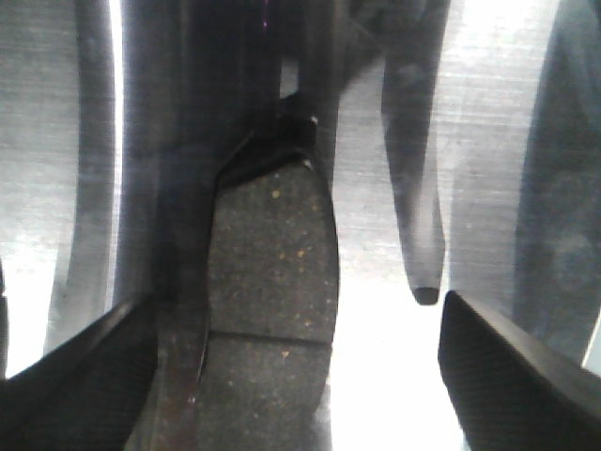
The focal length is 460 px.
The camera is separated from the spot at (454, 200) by 12.7 centimetres.
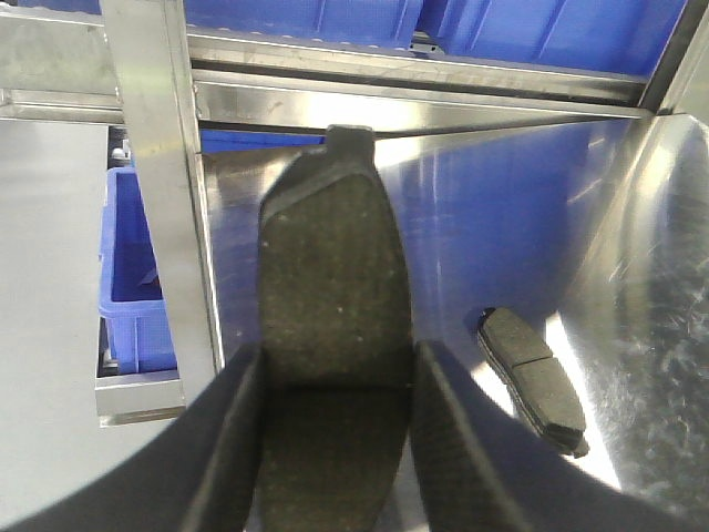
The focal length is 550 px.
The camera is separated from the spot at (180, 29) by 45.8 centimetres.
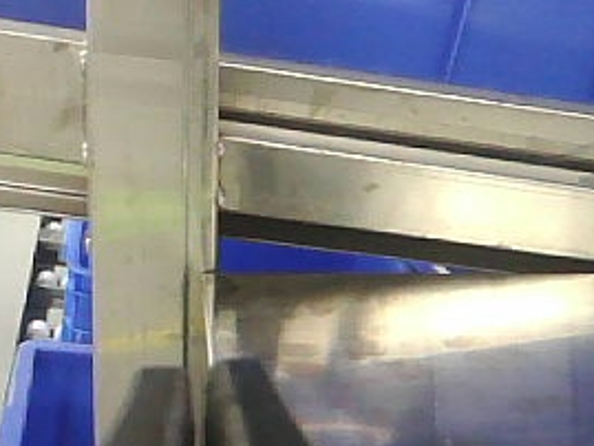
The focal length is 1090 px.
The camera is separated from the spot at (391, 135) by 60.2 centimetres.
